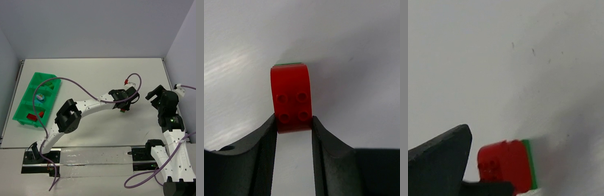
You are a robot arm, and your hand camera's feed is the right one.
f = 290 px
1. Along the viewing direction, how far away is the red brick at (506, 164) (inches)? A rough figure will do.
13
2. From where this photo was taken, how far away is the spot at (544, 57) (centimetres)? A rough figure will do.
38
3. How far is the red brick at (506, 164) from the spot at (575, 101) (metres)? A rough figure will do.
0.11
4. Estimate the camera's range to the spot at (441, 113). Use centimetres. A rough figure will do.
47
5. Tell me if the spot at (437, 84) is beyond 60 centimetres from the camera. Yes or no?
No
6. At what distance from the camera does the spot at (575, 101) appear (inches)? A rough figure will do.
14
